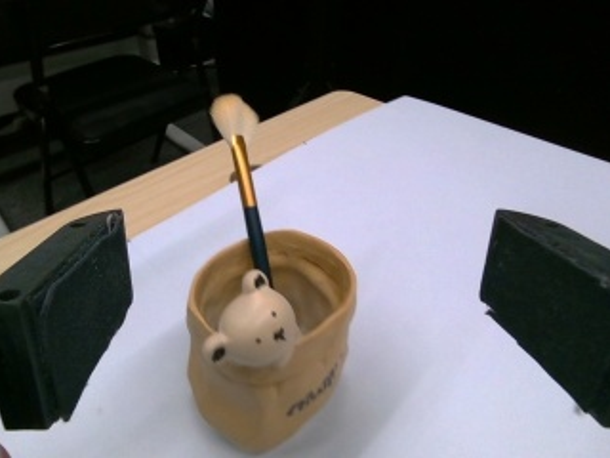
The point at <328, 394> appears at a camera distance of 8.3 inches.
As far as I can tell, the point at <223, 291> is 7.8 inches from the camera.
Along the camera's viewing axis, the point at <203, 275> is 7.3 inches out.
Along the camera's viewing axis, the point at <227, 172> is 16.7 inches out.
Seen from the camera, the point at <401, 126> lies at a depth of 18.5 inches.
The vector from the point at <391, 174> to the point at <223, 291> has a length of 9.6 inches.
In the real scene, the point at <555, 178> and the point at <401, 126> are separated by 6.3 inches, point to point.
